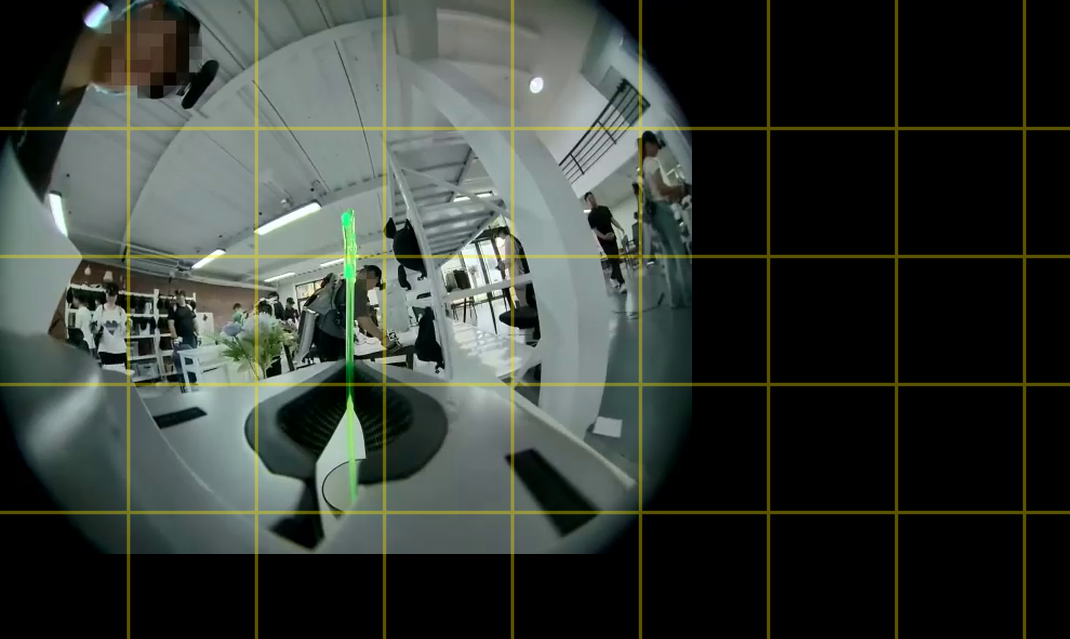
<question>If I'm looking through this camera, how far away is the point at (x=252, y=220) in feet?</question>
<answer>approximately 9.1 ft</answer>
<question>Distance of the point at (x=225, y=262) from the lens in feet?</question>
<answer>approximately 13.6 ft</answer>
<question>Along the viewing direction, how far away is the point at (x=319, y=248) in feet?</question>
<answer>approximately 15.3 ft</answer>
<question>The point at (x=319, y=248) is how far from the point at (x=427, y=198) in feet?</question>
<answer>approximately 12.0 ft</answer>
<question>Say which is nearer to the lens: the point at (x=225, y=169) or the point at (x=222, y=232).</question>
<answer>the point at (x=225, y=169)</answer>
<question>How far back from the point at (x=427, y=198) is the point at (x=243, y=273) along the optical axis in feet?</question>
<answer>approximately 12.1 ft</answer>
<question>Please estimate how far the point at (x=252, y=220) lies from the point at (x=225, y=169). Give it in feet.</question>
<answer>approximately 4.2 ft</answer>
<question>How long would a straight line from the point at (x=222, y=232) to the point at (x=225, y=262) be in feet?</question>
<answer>approximately 5.7 ft</answer>
